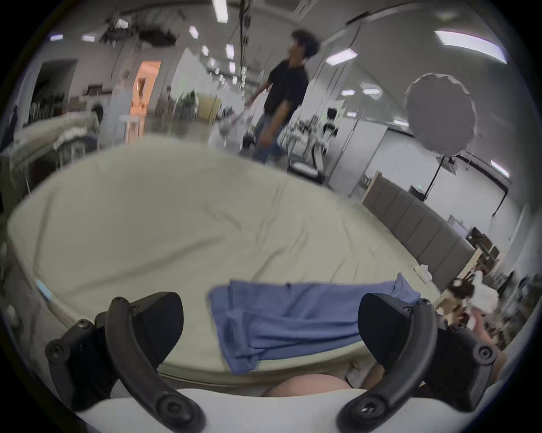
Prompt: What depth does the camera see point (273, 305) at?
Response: Looks like 26.7cm.

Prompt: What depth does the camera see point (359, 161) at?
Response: Looks like 280.9cm.

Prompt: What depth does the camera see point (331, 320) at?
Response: Looks like 26.8cm.

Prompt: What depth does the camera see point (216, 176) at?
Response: Looks like 64.3cm.

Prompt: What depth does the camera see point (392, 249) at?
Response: Looks like 84.7cm.

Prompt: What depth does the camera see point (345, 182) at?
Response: Looks like 313.4cm.

